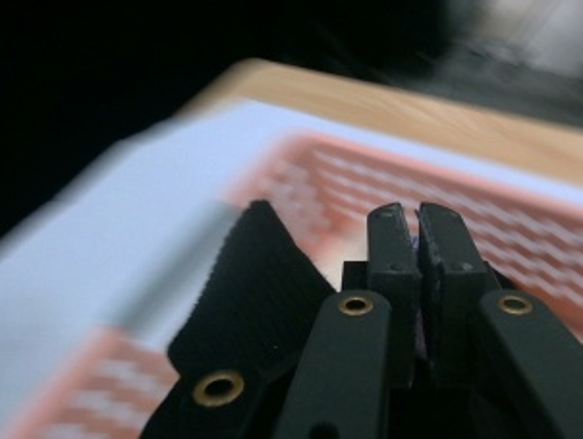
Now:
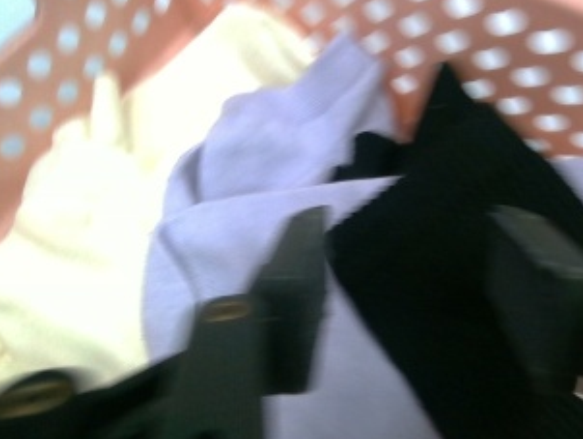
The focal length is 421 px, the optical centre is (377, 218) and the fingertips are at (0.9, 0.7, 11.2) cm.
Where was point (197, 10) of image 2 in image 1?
[342, 222]
